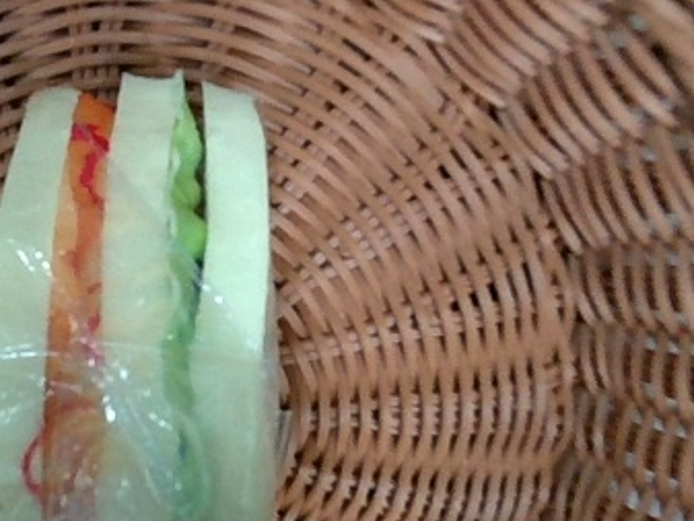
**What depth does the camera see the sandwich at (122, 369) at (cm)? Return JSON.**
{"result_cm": 12.2}

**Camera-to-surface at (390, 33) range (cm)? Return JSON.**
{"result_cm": 17.4}

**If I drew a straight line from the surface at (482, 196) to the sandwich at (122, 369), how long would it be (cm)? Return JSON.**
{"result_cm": 9.8}

